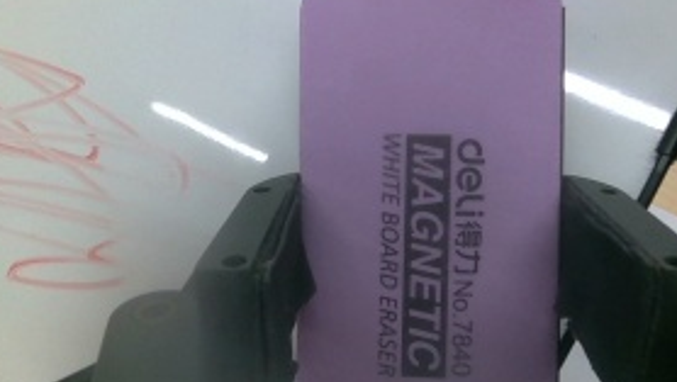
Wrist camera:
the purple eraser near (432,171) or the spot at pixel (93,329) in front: purple eraser near (432,171)
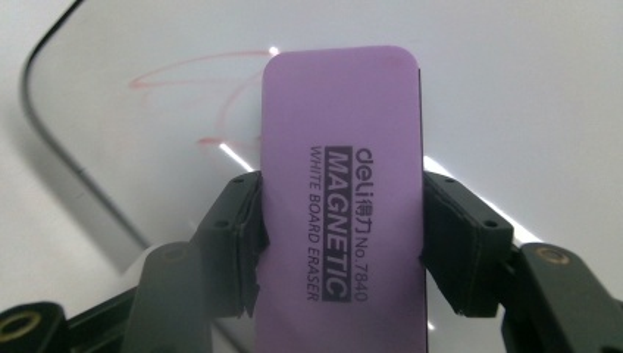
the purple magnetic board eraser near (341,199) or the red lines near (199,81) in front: purple magnetic board eraser
